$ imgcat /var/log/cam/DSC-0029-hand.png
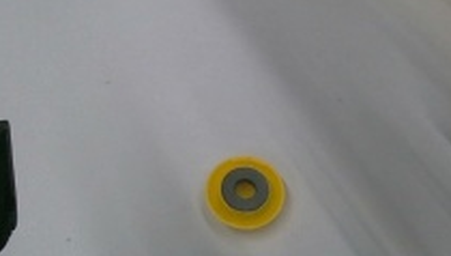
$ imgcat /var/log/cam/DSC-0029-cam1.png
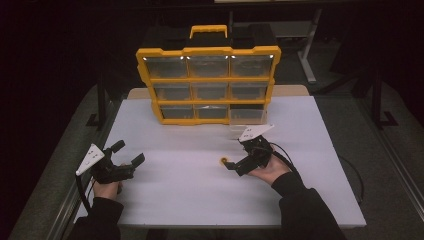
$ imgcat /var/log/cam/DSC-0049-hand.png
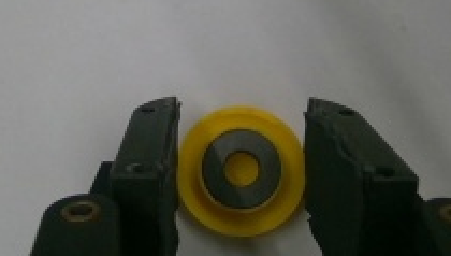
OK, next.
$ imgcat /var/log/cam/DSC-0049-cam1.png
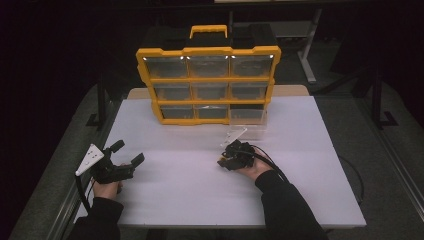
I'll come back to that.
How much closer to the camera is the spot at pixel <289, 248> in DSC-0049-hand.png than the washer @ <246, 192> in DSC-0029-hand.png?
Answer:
7.9 cm
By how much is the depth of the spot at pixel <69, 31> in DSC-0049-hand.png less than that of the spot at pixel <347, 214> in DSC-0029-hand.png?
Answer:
5.6 cm
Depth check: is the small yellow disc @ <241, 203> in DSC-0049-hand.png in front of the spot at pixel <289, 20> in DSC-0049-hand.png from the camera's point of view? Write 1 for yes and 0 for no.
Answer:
1
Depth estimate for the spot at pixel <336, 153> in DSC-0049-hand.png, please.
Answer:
roughly 8.1 cm
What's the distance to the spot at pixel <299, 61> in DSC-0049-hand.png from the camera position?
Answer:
roughly 12.6 cm
